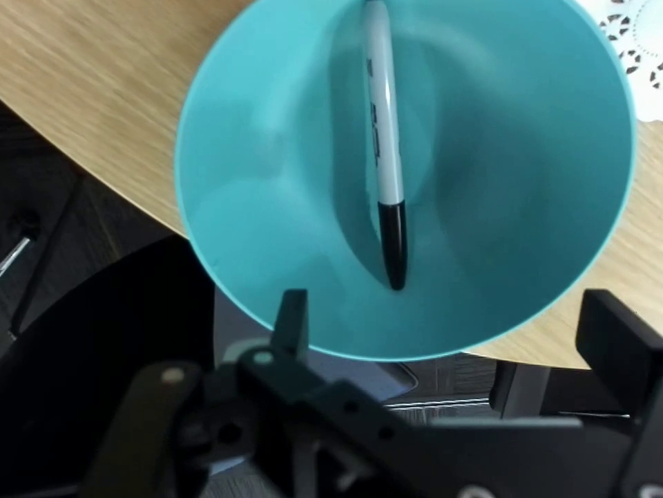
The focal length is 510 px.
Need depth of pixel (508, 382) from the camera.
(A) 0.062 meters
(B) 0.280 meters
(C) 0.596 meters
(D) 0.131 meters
C
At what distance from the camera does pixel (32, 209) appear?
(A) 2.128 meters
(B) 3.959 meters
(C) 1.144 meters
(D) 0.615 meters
C
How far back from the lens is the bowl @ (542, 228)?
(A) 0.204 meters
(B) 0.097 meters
A
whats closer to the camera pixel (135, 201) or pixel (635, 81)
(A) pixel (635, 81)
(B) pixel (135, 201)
A
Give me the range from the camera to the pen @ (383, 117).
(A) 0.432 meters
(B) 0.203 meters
B
